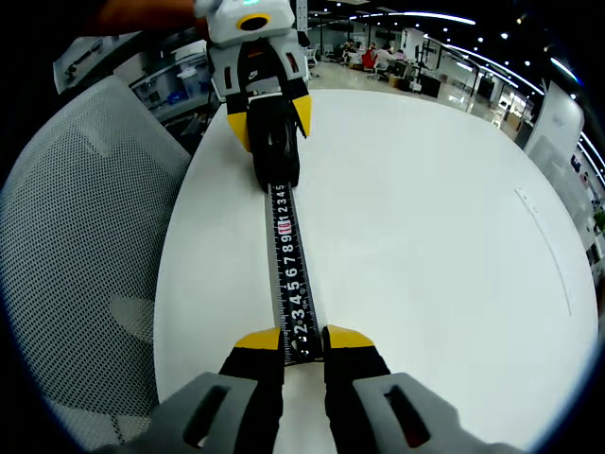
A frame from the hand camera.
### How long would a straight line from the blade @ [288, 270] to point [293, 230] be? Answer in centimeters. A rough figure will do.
Straight line: 4cm.

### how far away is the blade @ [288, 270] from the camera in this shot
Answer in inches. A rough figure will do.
Around 6in.

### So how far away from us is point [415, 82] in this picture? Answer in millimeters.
I'd estimate 3098mm.

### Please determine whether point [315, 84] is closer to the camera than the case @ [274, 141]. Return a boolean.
False

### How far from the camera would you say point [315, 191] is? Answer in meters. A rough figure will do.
Somewhere near 0.20m.

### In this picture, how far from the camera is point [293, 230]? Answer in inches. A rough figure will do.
I'd estimate 6in.

